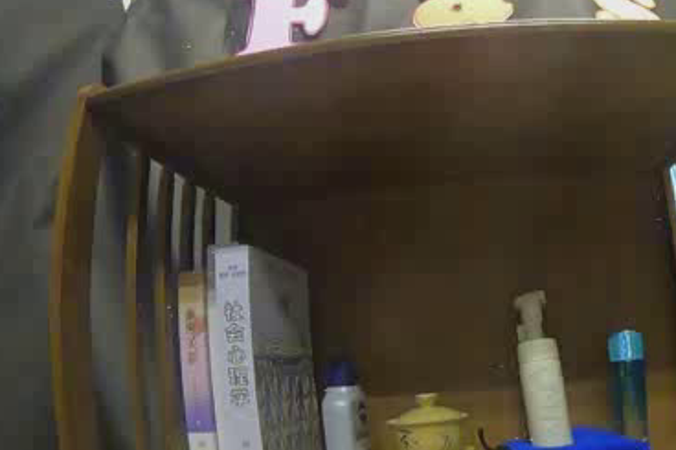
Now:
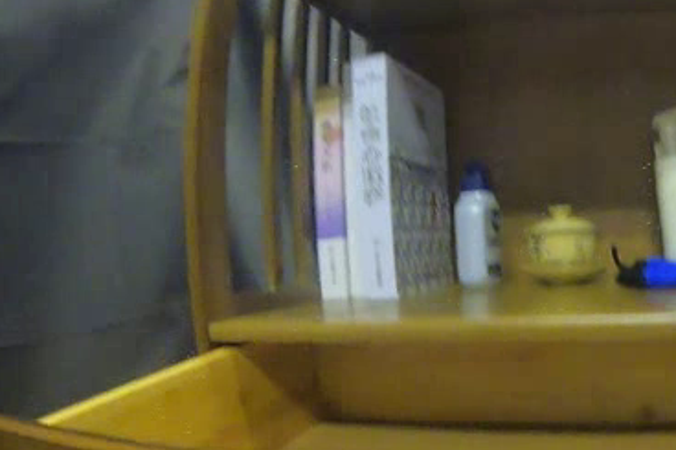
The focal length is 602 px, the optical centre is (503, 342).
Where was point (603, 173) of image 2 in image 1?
[467, 345]
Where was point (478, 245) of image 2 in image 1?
[347, 439]
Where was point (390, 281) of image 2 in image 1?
out of view
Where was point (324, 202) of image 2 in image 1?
[191, 394]
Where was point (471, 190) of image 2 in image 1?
[337, 384]
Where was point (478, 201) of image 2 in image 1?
[345, 395]
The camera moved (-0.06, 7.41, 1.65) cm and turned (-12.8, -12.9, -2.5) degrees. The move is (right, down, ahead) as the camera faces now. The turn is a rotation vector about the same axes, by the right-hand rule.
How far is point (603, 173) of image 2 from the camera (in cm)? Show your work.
Same point in image 1: (467, 345)
Lens distortion: too large to triangulate
Estimated depth ~ 65.1 cm
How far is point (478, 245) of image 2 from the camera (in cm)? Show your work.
Same point in image 1: (347, 439)
Lens distortion: too large to triangulate
Estimated depth ~ 55.6 cm
